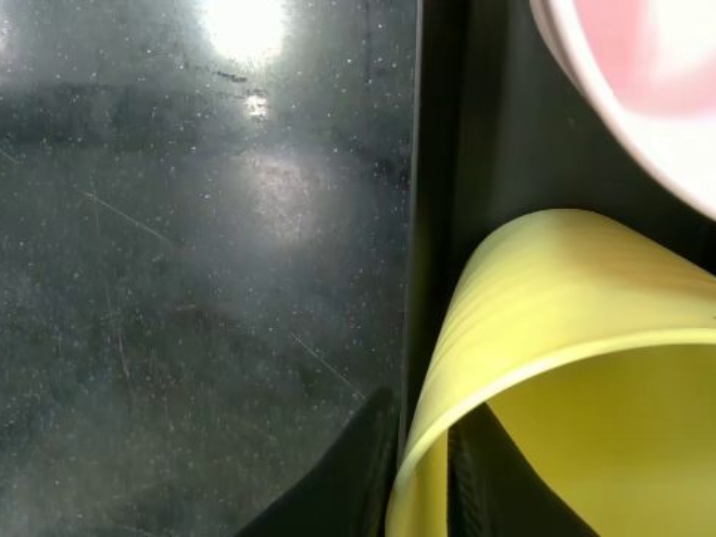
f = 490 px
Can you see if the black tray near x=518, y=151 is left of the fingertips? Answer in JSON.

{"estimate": false}

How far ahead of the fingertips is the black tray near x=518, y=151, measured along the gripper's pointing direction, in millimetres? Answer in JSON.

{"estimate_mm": 59}

